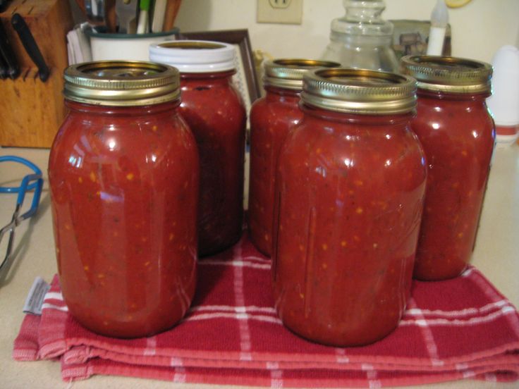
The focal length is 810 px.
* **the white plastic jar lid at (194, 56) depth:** 613 millimeters.
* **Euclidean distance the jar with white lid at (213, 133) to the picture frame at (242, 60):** 304 millimeters.
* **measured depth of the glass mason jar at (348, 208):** 526 millimeters.
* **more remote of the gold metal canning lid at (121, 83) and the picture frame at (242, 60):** The picture frame.
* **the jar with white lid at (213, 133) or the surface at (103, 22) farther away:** The surface at (103, 22).
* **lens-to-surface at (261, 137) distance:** 656 millimeters.
